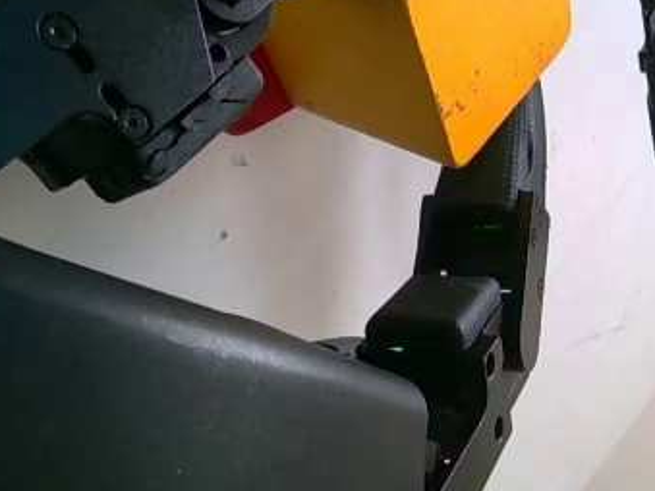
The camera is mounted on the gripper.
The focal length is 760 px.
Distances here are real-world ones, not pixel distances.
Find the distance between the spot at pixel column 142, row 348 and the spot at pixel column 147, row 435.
roughly 7 mm
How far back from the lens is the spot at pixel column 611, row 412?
Estimated at 632 mm.
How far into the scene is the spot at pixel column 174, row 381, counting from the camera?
The camera is 68 mm from the spot at pixel column 174, row 381.
